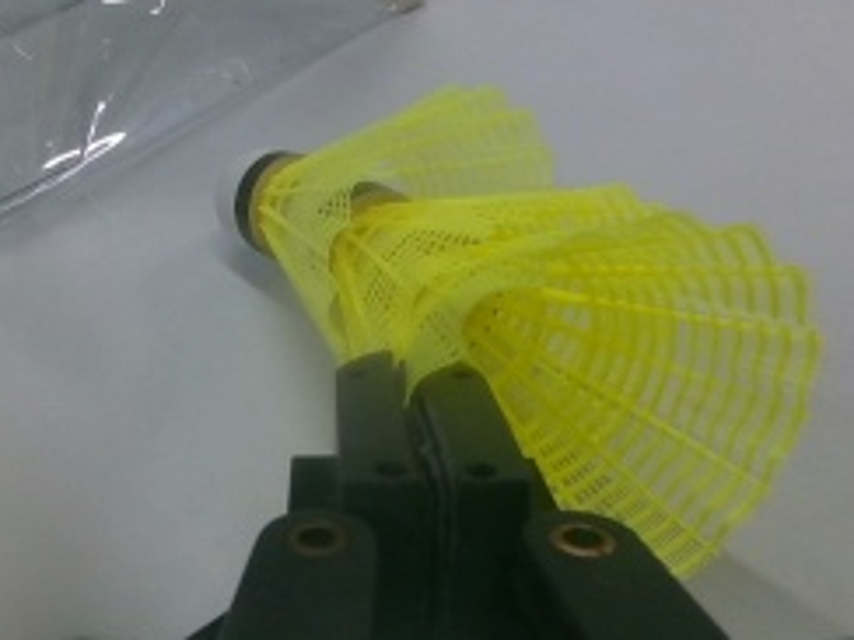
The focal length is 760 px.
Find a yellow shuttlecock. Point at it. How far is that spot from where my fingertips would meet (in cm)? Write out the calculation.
Where the fingertips would meet: at (395, 413), depth ≈ 11.2 cm
Yellow shuttlecock: at (621, 309), depth ≈ 14.1 cm
Ahead = object depth - fingertip depth = 14.1 - 11.2 = 2.9 cm
Right of the fingertips ≈ 4.4 cm
Down from the fingertips ≈ -1.8 cm
Total distance = √(ahead² + right² + down²) = √(2.9² + 4.4² + (-1.8)²) = 5.6 cm
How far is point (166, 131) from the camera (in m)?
0.248
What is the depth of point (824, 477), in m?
0.142
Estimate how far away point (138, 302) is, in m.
0.200
